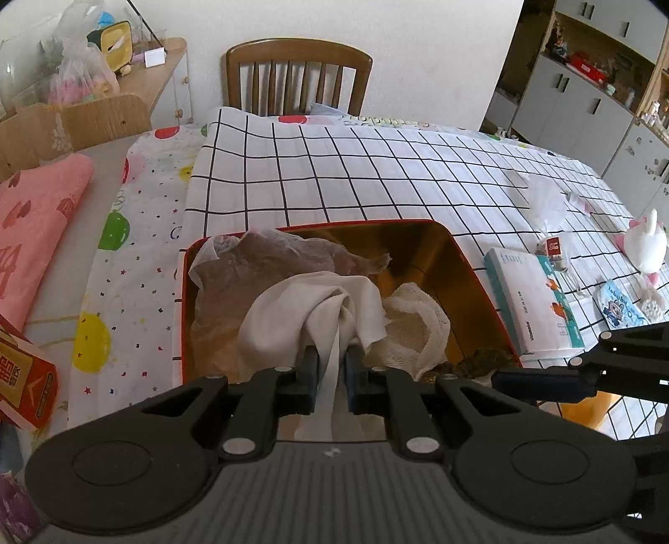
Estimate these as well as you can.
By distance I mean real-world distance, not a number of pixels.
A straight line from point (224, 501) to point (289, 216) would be 26.9 cm long.
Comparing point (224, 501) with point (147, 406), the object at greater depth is point (147, 406).
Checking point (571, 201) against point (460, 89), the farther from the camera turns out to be point (460, 89).
